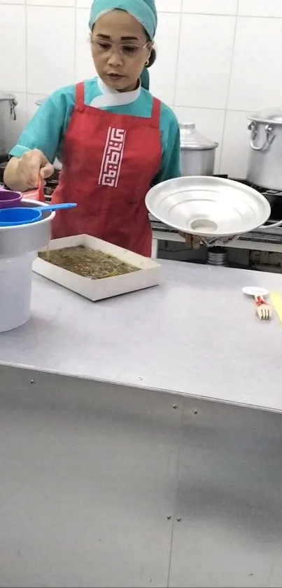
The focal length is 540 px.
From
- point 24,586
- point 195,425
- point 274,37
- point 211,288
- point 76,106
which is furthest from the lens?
point 274,37

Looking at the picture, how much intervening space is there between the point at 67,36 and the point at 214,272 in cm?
129

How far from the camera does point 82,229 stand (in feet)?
4.24

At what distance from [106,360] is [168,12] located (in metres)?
1.55

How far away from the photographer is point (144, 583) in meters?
0.73

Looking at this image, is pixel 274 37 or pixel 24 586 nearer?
pixel 24 586

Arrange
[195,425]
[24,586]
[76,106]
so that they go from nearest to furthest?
1. [195,425]
2. [24,586]
3. [76,106]

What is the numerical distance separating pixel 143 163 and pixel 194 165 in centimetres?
48

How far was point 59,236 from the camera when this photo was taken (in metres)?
1.31

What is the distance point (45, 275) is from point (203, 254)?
111 cm

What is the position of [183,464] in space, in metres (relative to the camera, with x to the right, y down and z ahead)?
(0.05, 0.21, 0.68)

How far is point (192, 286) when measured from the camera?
998 mm

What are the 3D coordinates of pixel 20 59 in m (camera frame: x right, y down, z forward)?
(-0.44, -0.86, 1.98)

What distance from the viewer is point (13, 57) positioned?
6.52ft

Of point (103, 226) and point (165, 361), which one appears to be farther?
point (103, 226)

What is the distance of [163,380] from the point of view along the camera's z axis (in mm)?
669

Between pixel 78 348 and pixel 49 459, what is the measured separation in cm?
15

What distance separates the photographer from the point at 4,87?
2.04m

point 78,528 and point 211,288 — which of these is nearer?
point 78,528

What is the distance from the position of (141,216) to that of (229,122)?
80 centimetres

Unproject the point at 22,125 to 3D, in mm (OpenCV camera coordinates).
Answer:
(-452, -641, 2059)

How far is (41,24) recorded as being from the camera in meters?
1.92

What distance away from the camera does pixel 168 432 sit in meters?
0.67
